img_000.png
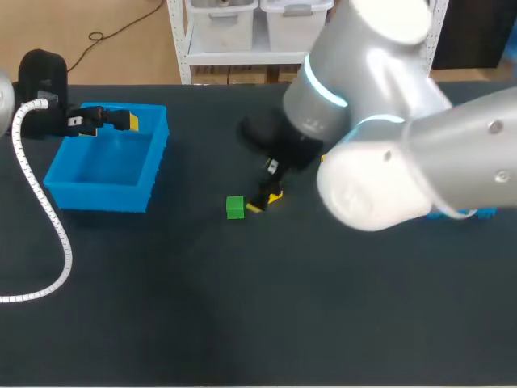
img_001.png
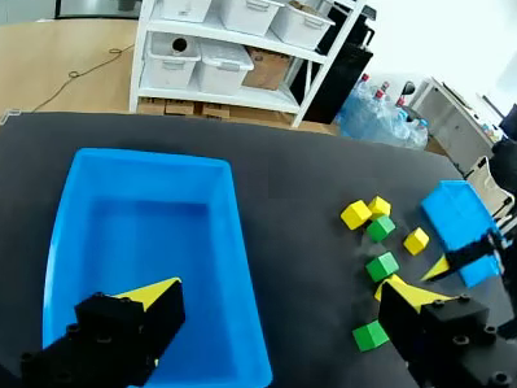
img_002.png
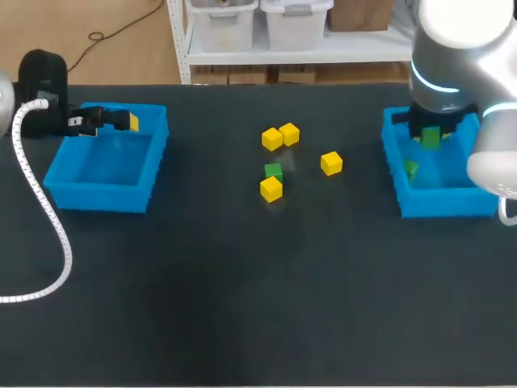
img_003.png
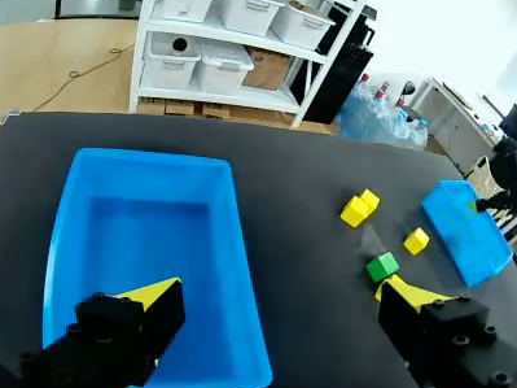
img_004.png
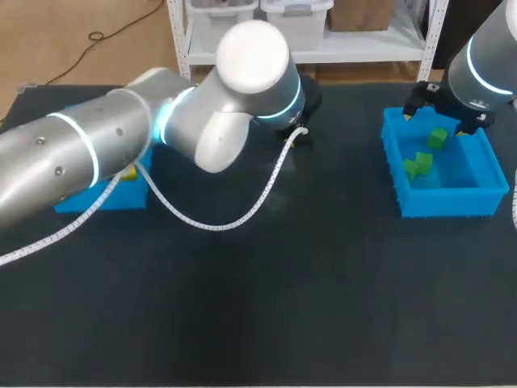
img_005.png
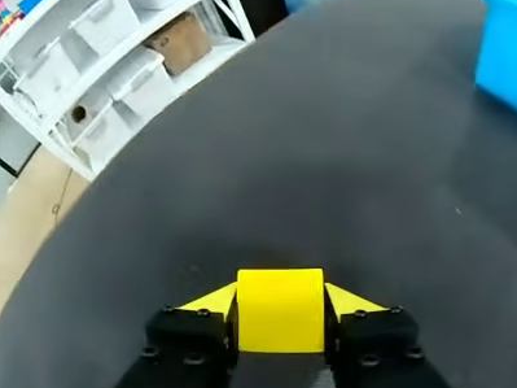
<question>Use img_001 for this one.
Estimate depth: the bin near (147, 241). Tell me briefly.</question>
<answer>Roughly 0.28m from the viewpoint.</answer>
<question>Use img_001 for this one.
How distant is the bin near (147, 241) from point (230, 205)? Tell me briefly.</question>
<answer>About 0.10m.</answer>
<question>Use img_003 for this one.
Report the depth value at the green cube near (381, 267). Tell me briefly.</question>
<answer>Roughly 0.34m.</answer>
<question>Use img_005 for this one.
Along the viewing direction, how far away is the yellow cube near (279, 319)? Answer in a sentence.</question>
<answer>It's roughly 0.09m from the lens.</answer>
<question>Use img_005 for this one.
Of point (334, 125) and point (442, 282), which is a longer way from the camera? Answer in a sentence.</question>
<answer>Point (334, 125) is farther.</answer>
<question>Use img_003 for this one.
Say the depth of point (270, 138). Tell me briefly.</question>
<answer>Roughly 0.47m.</answer>
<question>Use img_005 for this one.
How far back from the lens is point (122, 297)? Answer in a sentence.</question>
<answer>Its depth is about 0.15m.</answer>
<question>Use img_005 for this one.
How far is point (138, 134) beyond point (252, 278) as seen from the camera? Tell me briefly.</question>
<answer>0.12m more distance.</answer>
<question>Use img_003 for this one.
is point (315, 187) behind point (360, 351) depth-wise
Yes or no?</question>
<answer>Yes</answer>
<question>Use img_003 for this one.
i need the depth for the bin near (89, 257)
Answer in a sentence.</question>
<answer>It's roughly 0.24m from the lens.</answer>
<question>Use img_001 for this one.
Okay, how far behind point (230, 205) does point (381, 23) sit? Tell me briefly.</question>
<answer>By about 1.45m.</answer>
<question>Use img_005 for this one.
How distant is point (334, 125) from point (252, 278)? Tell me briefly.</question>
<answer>Roughly 0.10m.</answer>
